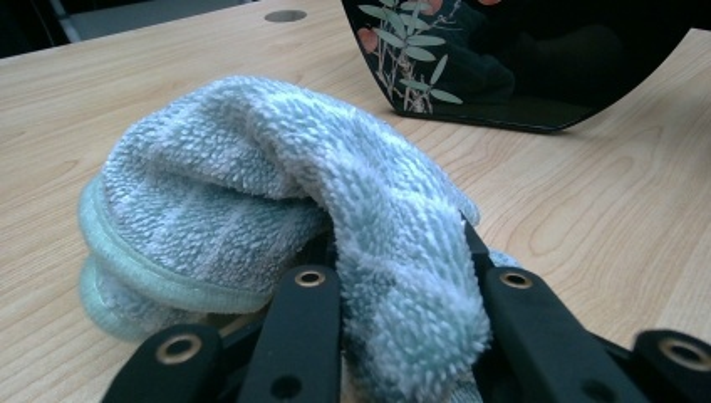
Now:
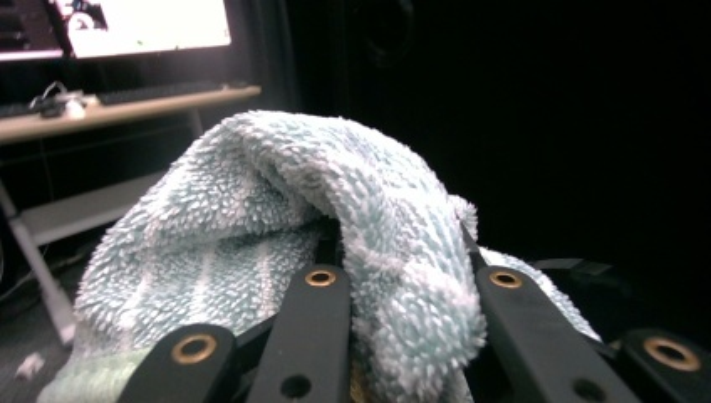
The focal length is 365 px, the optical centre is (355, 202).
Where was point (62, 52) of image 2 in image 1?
out of view
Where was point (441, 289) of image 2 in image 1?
moved
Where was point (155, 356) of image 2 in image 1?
on the gripper
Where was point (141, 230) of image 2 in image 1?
moved
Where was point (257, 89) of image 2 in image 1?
out of view
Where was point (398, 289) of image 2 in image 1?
moved
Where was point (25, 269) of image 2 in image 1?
hidden
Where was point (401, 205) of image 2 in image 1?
moved
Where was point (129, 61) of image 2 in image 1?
out of view
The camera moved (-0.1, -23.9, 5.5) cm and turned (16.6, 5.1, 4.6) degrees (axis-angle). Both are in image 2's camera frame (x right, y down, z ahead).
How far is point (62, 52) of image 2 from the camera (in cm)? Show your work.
Same point in image 1: out of view, so can't triangulate
Estimated depth ≈ 127.4 cm
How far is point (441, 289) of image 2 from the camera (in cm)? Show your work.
Same point in image 1: it moved, so can't triangulate
Estimated depth ≈ 7.1 cm
